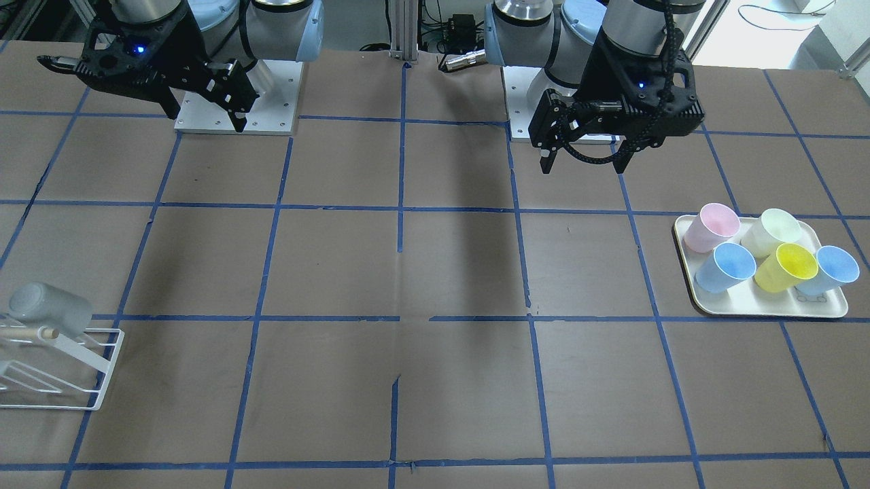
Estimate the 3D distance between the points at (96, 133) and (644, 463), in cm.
125.5
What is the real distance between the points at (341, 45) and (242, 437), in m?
1.953
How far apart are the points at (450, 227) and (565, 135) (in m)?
0.459
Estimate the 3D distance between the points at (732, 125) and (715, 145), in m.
0.092
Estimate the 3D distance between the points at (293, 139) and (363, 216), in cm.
26.3
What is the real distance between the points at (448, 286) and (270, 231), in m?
0.370
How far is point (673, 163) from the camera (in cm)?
106.4
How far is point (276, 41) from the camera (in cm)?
92.0
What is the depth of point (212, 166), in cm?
100.0
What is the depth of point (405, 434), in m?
0.757
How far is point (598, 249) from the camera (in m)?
0.946
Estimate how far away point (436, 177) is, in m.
1.018
